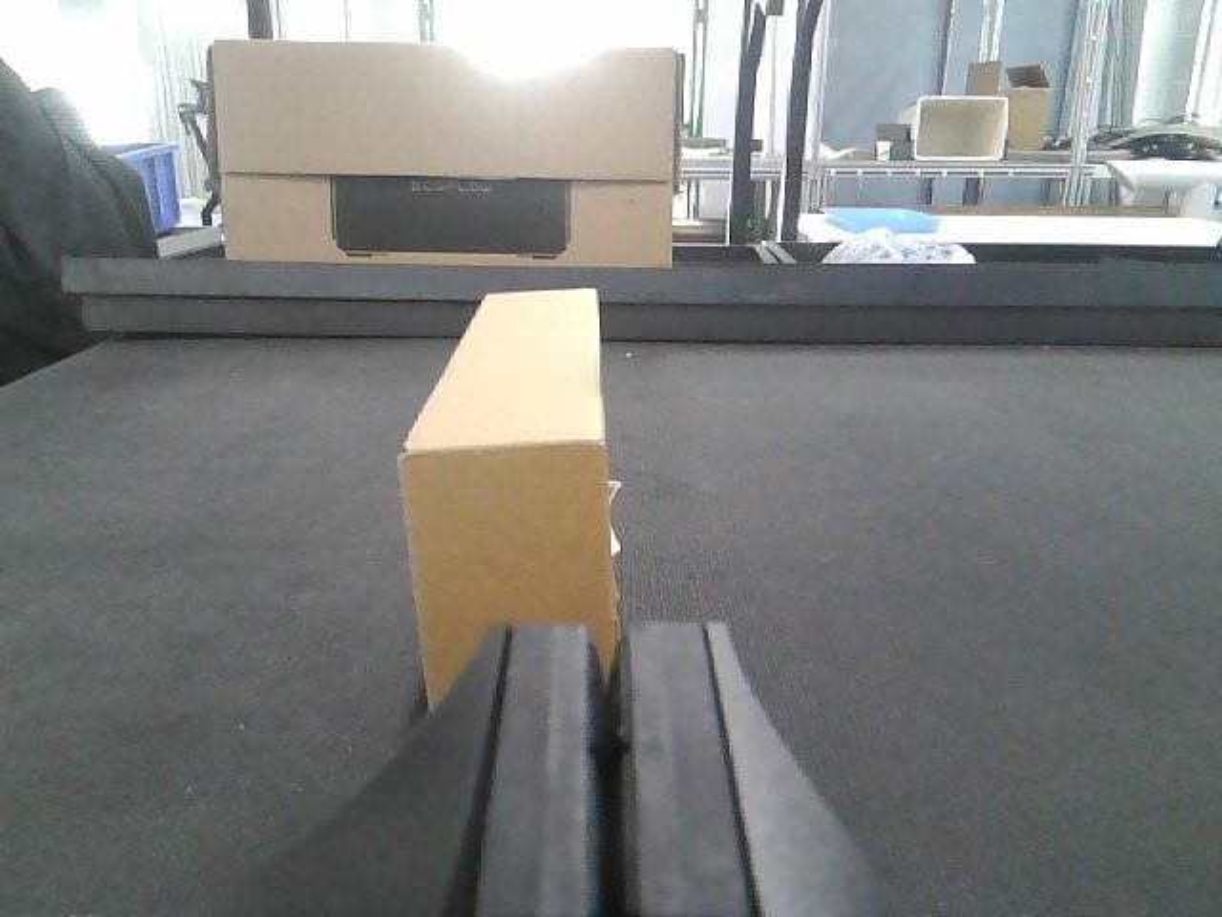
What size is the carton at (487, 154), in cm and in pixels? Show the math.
True span: about 46.2 cm
Edge pixels: (218, 150), (675, 158)
Span in the image = sqrt((675 - 218)^2 + (158 - 150)^2) = 457 px
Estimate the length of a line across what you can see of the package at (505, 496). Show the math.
True span: about 6.3 cm
Edge pixels: (403, 503), (610, 490)
Span in the image = sqrt((610 - 403)^2 + (503 - 490)^2) = 207 px
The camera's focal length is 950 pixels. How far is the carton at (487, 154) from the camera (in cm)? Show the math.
Distance from the camera = focal length * true span / span in the image = 950 * 46.2 / 457 = 96.0 cm
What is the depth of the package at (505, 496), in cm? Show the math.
Distance from the camera = focal length * true span / span in the image = 950 * 6.3 / 207 = 28.9 cm
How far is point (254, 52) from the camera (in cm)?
95.2
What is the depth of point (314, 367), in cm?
89.3
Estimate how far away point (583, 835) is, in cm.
8.1
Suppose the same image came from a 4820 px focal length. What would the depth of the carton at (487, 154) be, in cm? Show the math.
Distance from the camera = focal length * true span / span in the image = 4820 * 46.2 / 457 = 487.3 cm
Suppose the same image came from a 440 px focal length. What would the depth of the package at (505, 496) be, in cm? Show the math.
Distance from the camera = focal length * true span / span in the image = 440 * 6.3 / 207 = 13.4 cm
